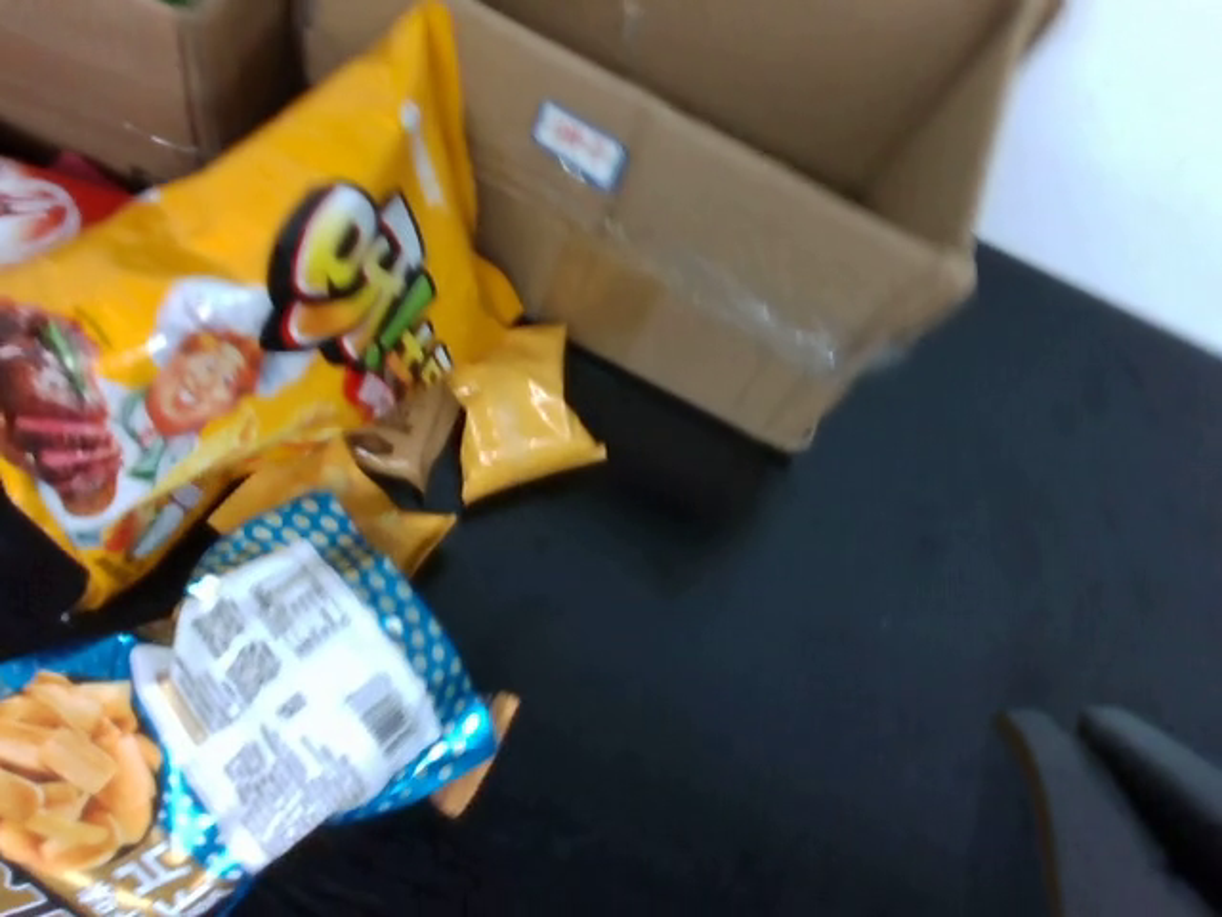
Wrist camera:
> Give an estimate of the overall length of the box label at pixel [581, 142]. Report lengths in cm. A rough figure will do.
About 4 cm
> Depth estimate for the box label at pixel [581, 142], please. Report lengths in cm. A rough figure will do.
About 47 cm
